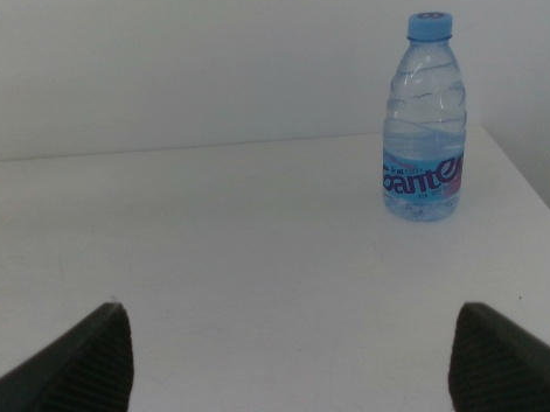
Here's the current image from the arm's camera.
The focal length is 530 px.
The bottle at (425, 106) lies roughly 324 mm from the fingertips.
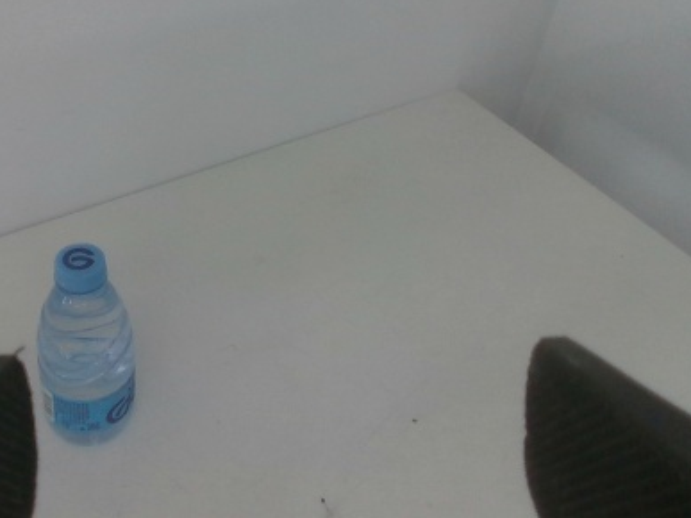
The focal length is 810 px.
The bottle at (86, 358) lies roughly 431 mm from the fingertips.
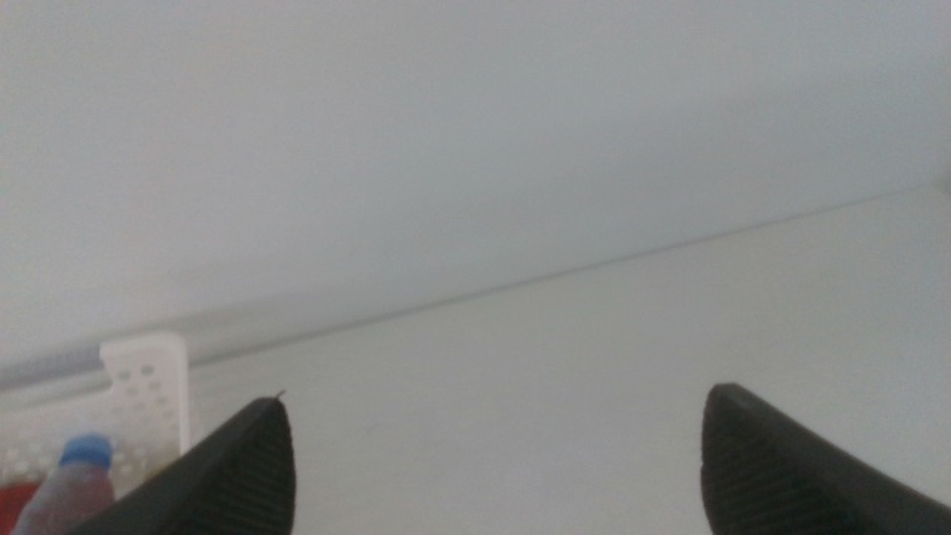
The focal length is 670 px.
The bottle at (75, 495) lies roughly 429 mm from the fingertips.
